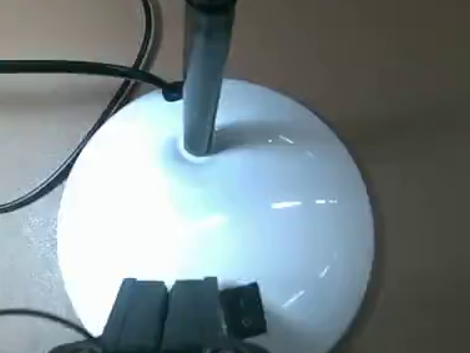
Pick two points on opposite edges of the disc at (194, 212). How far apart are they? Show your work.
Physical size ≈ 13.9 cm
Endpoints: (65, 188), (373, 246)
Size in pixels = √((373 − 65)² + (246 − 188)²) = 313 px
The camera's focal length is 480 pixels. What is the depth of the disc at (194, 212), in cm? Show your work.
Depth = focal length × physical size / size in pixels = 480 × 13.9 / 313 = 21.3 cm
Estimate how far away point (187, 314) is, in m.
0.119
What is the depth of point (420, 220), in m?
0.222
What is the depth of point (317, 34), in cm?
24.9
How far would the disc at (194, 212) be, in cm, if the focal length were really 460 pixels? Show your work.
Depth = focal length × physical size / size in pixels = 460 × 13.9 / 313 = 20.4 cm
